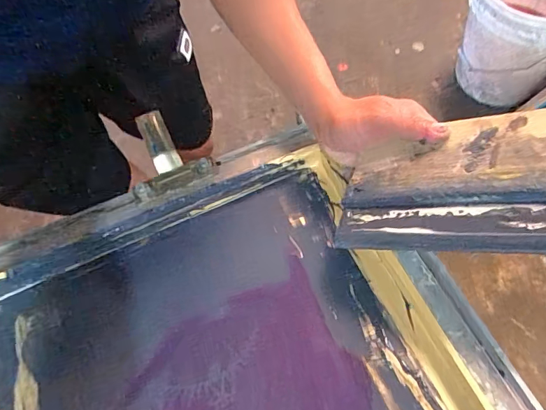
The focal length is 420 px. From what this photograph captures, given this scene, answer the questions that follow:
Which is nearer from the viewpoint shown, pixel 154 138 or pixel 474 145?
pixel 474 145

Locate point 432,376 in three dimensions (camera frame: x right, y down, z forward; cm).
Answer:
(13.2, 14.1, 32.8)

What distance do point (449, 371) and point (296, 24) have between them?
34.1 centimetres

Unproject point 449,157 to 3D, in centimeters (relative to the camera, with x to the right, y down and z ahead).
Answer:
(14.2, -3.8, 31.9)

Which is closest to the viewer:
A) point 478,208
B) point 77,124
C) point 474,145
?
point 478,208

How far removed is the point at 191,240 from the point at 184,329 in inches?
3.33

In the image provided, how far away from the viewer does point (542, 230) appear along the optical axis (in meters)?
0.248

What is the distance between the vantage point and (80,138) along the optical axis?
60.2 cm

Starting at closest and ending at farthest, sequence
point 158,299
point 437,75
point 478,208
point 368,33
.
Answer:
point 478,208
point 158,299
point 437,75
point 368,33

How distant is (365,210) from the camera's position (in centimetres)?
34.3

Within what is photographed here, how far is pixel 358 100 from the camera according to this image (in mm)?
373

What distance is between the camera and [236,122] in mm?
1347

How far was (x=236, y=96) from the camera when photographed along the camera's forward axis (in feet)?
4.478

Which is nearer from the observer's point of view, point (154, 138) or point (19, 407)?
point (19, 407)

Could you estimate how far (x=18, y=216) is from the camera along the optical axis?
132.4 cm

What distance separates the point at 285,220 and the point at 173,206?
0.110 metres

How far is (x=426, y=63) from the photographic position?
1387mm

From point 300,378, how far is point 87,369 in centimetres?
18.2

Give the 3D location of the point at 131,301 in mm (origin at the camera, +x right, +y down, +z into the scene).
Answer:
(-125, 88, 409)

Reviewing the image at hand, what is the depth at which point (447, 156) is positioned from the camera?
32.2 centimetres

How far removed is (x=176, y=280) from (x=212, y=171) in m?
0.112

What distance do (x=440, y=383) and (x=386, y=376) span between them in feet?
0.144

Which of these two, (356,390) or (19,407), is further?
(19,407)
